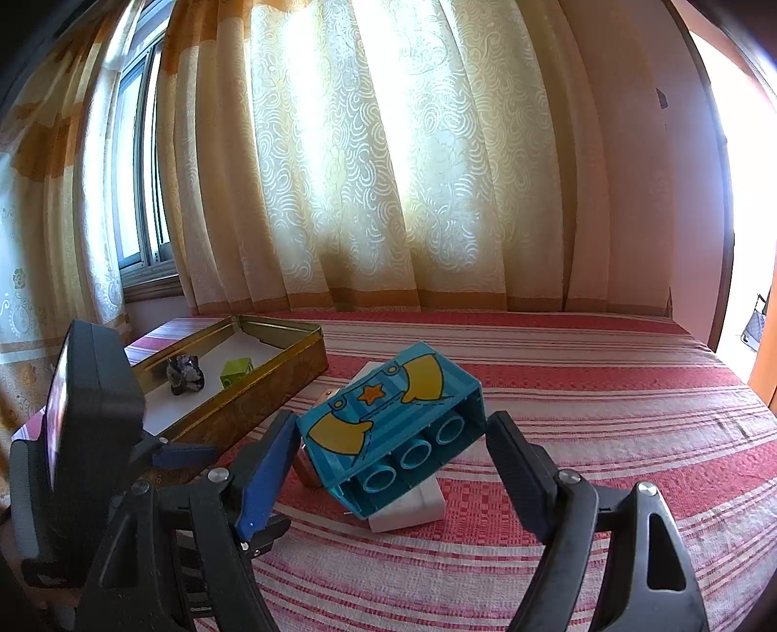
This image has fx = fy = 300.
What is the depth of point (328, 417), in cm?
10.7
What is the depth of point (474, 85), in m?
0.343
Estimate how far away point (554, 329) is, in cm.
40.5
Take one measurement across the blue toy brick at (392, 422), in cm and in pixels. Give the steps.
Real span ≈ 4.8 cm
Edges: (362, 376), (429, 477)
Apparent span = √((429 - 362)² + (477 - 376)²) = 121 px
